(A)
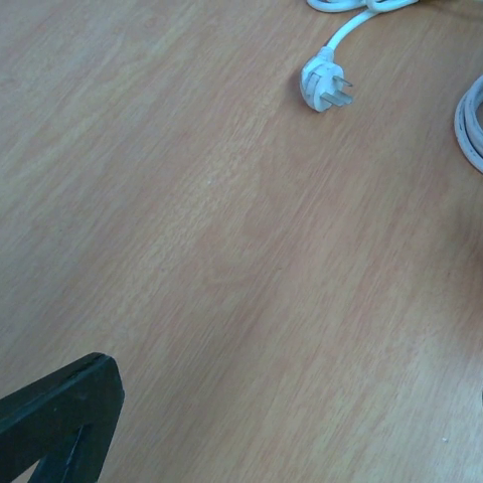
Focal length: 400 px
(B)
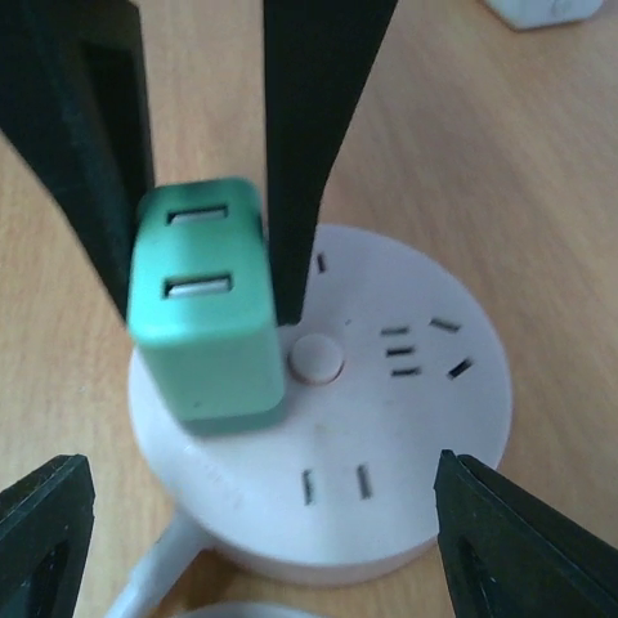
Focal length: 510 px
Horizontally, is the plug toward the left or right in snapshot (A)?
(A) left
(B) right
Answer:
B
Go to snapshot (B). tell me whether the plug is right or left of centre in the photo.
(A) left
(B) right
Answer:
A
